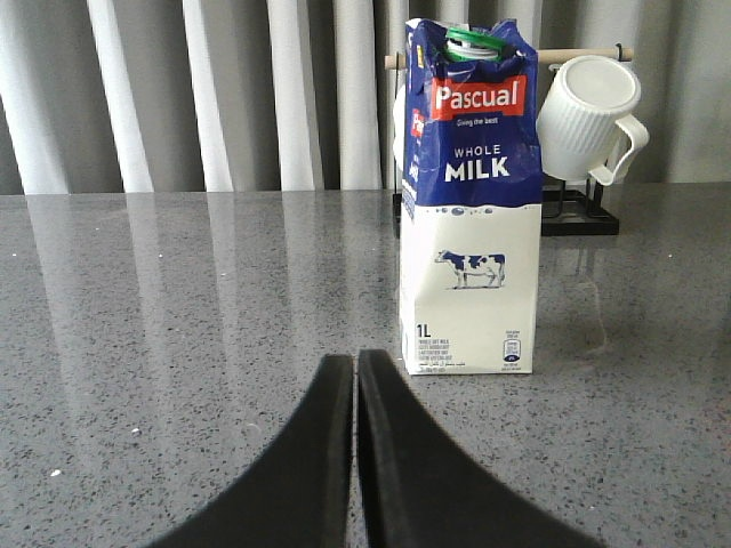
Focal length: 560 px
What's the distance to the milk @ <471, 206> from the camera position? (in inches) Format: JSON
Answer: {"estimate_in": 11.5}
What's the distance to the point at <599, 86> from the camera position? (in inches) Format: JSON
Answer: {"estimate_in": 20.0}
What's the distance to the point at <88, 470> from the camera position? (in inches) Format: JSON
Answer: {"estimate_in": 10.8}
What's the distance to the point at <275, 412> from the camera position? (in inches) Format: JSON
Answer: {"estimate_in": 12.3}
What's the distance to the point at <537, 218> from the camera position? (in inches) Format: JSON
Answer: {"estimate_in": 11.8}
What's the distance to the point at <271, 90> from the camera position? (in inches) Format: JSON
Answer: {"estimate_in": 30.7}
